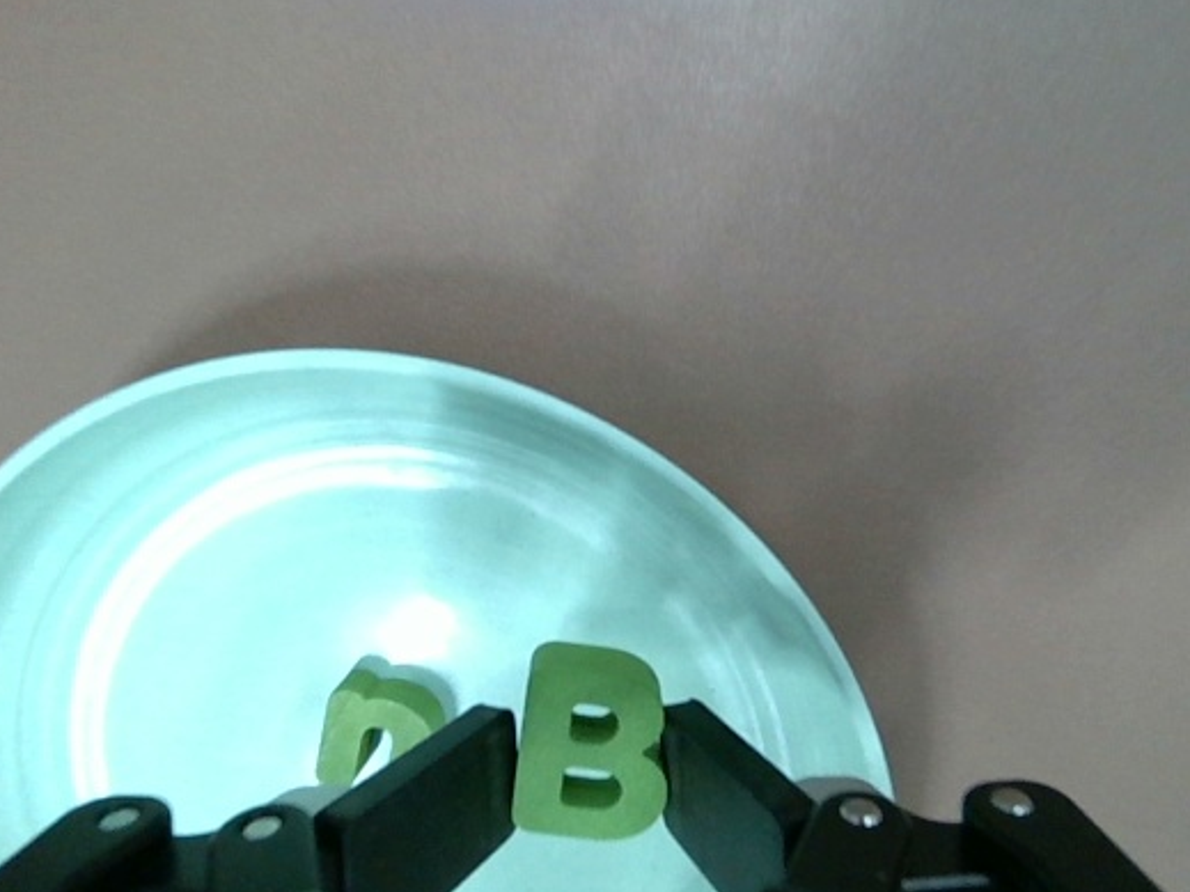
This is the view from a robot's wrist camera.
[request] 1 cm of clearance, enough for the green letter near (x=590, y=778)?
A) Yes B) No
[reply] B)
